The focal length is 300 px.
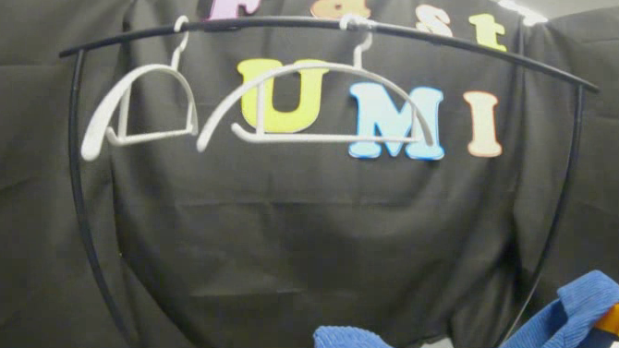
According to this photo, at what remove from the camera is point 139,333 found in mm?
835

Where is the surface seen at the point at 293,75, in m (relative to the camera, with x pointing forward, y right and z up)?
(1.055, -0.067, 0.425)

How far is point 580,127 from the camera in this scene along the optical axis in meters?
0.351

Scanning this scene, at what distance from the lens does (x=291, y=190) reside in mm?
1018

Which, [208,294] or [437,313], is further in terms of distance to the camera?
[437,313]

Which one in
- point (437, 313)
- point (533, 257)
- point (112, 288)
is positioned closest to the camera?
point (112, 288)

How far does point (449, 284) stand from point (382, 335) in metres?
0.411

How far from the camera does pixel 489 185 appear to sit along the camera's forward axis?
112.0cm

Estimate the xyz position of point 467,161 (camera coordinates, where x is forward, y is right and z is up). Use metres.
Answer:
(1.079, 0.640, 0.070)

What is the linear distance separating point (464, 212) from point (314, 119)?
742mm

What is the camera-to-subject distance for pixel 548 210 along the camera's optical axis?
0.916 meters

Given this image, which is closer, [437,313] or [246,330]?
[246,330]

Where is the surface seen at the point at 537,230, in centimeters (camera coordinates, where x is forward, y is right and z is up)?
(96.0, 97.2, -25.7)

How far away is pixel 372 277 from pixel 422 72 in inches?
36.98

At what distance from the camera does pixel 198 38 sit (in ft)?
3.295

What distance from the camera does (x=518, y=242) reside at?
1.043m

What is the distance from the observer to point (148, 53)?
3.091ft

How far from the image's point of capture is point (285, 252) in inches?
39.55

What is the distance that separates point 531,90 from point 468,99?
1.278 feet

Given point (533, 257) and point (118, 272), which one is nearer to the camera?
point (118, 272)

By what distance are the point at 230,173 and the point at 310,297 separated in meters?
0.594

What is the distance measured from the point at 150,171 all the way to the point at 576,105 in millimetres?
1212

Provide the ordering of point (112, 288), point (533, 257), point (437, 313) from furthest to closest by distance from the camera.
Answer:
point (437, 313), point (533, 257), point (112, 288)
